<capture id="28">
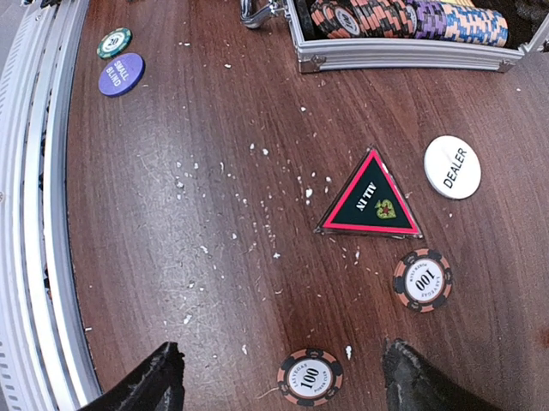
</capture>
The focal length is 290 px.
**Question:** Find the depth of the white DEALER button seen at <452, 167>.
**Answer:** The white DEALER button seen at <452, 167> sits about 179 mm away.

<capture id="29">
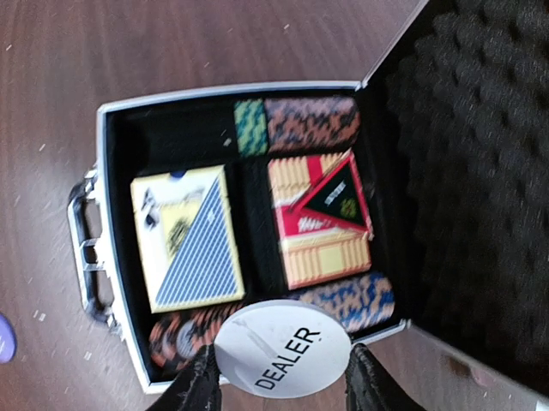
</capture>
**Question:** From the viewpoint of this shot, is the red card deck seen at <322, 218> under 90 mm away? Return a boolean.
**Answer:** false

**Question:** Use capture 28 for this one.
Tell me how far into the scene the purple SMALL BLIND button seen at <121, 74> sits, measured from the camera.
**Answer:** 214 mm from the camera.

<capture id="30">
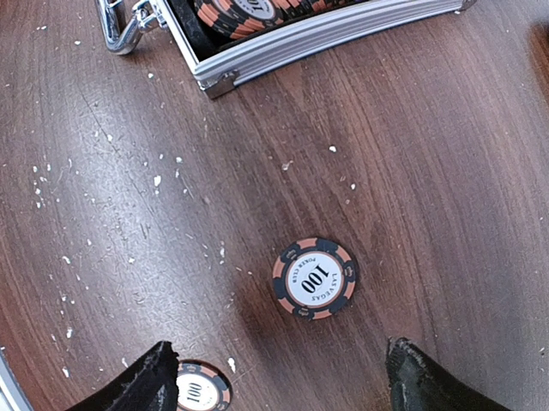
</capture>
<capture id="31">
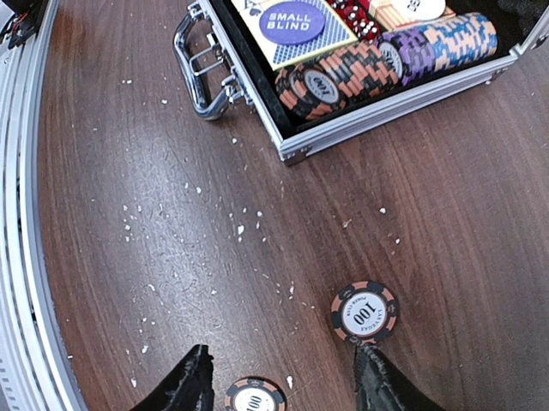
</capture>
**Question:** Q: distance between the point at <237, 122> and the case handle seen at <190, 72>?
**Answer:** About 58 mm.

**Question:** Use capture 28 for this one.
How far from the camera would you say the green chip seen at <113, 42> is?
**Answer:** Its depth is about 226 mm.

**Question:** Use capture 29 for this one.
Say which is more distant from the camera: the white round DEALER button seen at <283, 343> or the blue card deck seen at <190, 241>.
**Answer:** The blue card deck lies farther out.

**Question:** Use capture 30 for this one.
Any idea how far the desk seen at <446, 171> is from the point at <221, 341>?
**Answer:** Around 153 mm.

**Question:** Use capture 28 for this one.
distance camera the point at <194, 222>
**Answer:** Approximately 184 mm.

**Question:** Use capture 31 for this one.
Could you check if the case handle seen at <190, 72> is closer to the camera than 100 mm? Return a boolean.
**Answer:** false

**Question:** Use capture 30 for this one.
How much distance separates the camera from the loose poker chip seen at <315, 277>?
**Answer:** Approximately 134 mm.

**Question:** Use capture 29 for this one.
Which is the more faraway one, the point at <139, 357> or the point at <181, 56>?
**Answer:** The more distant is the point at <181, 56>.

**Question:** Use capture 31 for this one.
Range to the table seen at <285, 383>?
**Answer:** The table seen at <285, 383> sits about 162 mm away.

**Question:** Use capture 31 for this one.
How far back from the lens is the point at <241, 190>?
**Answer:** Depth: 189 mm.

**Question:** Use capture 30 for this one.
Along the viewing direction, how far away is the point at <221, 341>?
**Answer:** Somewhere near 137 mm.

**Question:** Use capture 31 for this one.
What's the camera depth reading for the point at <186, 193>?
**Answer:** Somewhere near 193 mm.

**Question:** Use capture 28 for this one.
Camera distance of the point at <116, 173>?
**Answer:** 196 mm.

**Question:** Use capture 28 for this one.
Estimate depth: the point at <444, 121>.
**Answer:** It's 191 mm away.

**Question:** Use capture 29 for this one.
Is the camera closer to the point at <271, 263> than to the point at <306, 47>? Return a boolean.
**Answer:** true

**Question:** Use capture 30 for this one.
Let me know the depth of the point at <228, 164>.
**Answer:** 142 mm from the camera.

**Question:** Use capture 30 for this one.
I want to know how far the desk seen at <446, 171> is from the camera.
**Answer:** Maybe 145 mm.

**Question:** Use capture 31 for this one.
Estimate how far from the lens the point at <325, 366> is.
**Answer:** About 161 mm from the camera.

